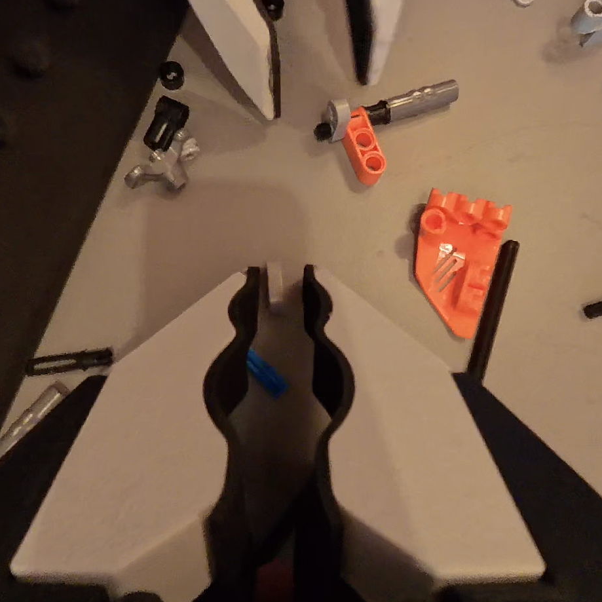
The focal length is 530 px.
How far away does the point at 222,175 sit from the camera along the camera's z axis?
0.534 ft

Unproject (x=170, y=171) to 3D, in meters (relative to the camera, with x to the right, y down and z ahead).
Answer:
(-0.038, -0.037, 0.153)

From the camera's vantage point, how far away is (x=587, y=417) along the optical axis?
0.160 meters

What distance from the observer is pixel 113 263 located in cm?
15.3

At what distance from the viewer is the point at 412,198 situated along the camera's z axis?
0.553ft

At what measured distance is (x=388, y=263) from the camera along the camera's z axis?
0.163m

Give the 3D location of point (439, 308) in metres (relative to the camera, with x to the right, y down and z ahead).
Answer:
(0.041, 0.002, 0.160)

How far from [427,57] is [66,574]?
0.178 m

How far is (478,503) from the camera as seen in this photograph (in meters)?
0.072

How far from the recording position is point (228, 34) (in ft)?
0.446

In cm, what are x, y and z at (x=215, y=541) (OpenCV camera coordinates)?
(-1.2, 3.2, 6.9)

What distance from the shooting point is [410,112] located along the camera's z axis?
0.562 feet

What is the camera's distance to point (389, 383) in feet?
0.304

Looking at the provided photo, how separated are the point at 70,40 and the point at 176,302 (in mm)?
77
